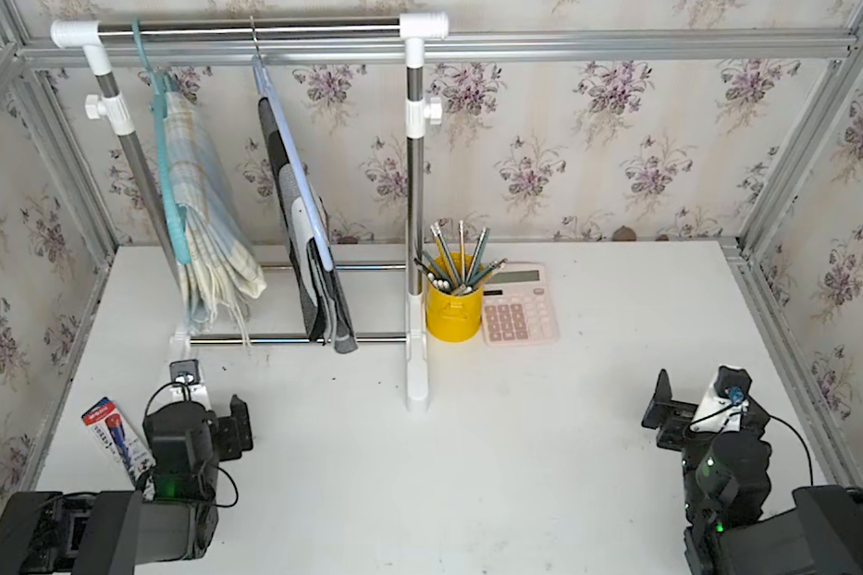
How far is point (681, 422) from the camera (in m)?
0.813
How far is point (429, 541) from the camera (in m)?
0.875
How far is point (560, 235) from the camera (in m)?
1.272
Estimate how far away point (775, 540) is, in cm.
60.7
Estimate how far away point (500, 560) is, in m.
0.868
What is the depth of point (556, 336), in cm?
109.4
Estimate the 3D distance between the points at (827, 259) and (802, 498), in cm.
70.1
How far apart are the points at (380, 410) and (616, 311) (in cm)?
42.9
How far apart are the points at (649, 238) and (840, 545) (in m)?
0.849
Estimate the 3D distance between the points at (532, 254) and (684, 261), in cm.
27.4
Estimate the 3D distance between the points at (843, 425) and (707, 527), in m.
0.481
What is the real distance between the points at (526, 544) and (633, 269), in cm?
55.9
